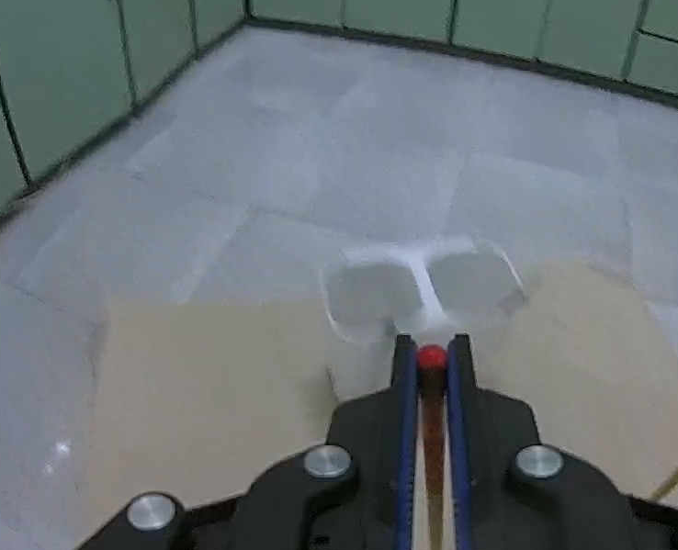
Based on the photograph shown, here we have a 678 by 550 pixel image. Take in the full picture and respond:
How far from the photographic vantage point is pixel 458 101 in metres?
1.911

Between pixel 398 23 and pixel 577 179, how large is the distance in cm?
106.7

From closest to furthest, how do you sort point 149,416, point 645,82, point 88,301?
point 149,416 → point 88,301 → point 645,82

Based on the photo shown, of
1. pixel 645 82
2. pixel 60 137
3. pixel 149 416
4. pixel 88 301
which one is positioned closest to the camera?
pixel 149 416

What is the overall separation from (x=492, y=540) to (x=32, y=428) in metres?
1.180

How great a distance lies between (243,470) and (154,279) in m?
0.942

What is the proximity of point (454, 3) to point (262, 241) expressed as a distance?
1.322 metres

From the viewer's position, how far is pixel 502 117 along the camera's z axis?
72.14 inches

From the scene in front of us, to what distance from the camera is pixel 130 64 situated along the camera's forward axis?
1710 mm

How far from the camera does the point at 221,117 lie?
1.819 metres

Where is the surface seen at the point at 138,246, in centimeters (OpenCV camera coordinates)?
(-51.5, -6.3, 138.1)

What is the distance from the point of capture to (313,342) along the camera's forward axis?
1.764ft

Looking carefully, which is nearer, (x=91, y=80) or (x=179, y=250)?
(x=179, y=250)

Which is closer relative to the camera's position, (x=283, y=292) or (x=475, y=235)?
(x=283, y=292)

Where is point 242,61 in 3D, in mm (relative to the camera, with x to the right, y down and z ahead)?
(-408, -837, 2131)

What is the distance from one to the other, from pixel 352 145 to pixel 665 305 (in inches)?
39.96

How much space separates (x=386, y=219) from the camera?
145.3cm

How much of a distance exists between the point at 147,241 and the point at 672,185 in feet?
5.176

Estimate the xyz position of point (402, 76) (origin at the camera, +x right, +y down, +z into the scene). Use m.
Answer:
(0.231, -0.751, 2.045)

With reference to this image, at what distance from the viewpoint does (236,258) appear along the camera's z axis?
1352 millimetres

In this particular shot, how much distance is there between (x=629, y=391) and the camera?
48.6cm

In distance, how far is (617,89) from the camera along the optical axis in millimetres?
2003

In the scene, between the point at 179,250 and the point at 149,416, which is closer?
the point at 149,416
